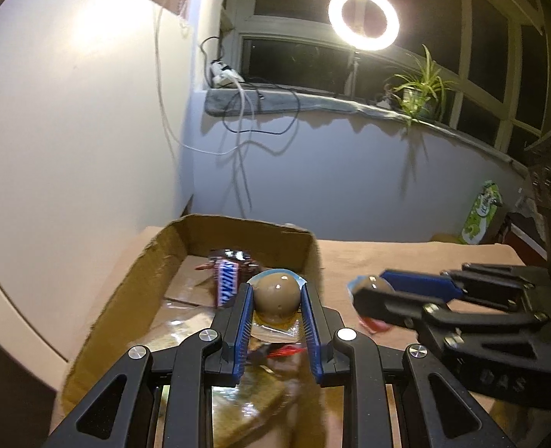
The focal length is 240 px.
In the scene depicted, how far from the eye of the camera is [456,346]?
6.0 cm

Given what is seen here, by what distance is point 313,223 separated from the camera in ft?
2.644

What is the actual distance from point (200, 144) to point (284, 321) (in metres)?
0.643

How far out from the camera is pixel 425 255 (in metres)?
0.344

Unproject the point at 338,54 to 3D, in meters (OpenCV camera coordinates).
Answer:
(0.371, -1.004, 1.108)

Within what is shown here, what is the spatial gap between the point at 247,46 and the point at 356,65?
75.3cm

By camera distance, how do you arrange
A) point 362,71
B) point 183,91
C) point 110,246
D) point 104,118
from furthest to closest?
point 362,71
point 183,91
point 110,246
point 104,118

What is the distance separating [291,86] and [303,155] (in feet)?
2.670

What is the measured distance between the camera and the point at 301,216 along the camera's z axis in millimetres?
790

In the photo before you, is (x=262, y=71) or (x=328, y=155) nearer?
(x=328, y=155)

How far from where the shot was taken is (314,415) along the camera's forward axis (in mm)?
117

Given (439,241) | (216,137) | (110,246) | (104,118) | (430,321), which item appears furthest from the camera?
(439,241)

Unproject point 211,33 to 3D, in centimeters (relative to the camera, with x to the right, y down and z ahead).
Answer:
(-21.5, -63.6, 58.1)

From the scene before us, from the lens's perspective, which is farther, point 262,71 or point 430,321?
point 262,71

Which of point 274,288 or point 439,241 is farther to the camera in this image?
point 439,241

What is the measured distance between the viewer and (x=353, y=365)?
0.205 feet

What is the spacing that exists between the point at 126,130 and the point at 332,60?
51.22 inches

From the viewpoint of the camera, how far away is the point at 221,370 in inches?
2.59

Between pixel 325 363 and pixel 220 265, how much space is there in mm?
170

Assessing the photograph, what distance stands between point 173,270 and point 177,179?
37.7cm

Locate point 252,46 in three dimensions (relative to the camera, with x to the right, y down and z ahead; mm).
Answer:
(-135, -1010, 1075)

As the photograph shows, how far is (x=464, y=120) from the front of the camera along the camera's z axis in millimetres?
1262

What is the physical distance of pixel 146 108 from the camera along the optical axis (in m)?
0.342
